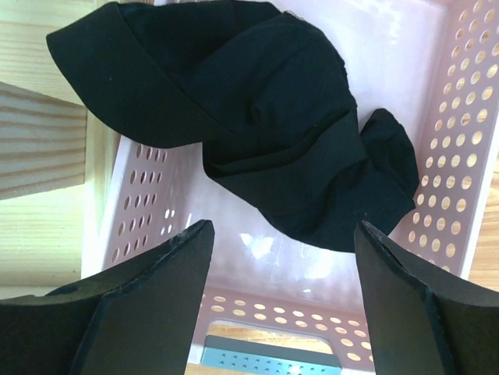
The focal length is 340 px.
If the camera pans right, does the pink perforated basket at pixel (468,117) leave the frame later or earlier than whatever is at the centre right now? later
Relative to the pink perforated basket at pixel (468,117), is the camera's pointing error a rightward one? no
